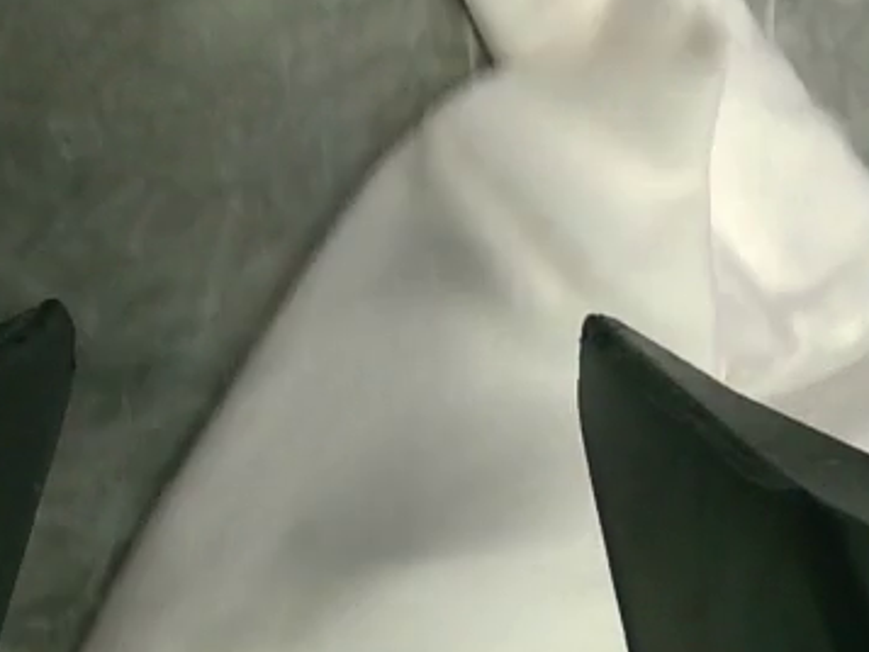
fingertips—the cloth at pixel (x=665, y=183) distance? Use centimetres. 9.3
